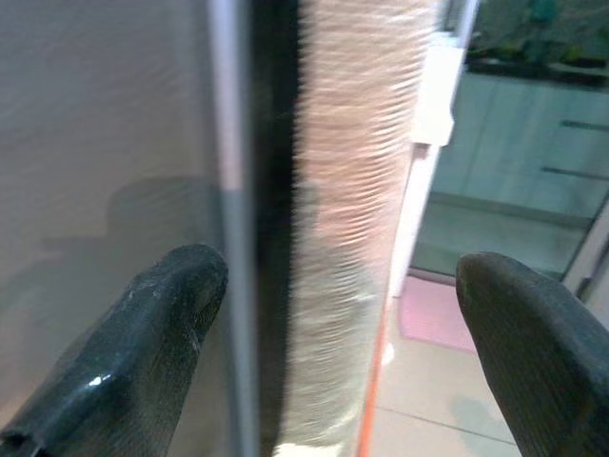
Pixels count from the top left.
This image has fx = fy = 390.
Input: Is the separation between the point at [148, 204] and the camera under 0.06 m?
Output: no
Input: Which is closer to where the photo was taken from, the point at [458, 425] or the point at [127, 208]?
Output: the point at [127, 208]
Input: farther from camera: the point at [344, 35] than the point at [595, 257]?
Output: no
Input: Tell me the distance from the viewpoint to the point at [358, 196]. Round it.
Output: 0.10 m
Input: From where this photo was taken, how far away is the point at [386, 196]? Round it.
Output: 0.10 m
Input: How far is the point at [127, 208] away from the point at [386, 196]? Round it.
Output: 0.07 m
